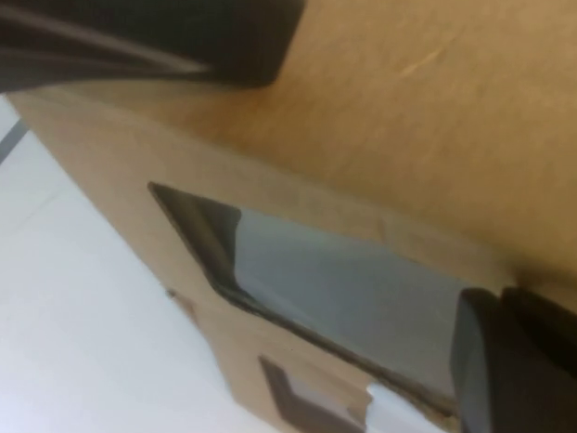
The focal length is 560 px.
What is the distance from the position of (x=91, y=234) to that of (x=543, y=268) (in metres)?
0.52

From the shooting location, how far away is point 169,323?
466mm

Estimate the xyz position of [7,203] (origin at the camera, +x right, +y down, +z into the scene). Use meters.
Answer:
(-0.308, -0.015, 0.619)

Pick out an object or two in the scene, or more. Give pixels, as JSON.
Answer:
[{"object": "window", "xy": [348, 291]}]

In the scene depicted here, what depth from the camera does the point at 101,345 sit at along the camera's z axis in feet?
1.54

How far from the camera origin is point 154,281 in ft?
1.64

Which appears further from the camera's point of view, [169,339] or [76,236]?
[76,236]

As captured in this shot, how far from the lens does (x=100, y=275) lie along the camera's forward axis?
52.0 centimetres

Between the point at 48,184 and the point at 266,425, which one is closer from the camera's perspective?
the point at 266,425

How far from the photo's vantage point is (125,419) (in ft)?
1.38

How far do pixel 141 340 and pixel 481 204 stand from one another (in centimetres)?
40.1

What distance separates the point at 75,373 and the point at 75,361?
0.01 meters

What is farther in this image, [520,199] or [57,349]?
[57,349]

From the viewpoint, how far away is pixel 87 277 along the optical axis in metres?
0.52

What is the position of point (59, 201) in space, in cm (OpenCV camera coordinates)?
(-24.6, -1.6, 60.4)

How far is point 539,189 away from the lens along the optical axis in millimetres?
107

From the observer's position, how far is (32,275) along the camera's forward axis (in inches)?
21.24

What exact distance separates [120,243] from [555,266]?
0.48 m
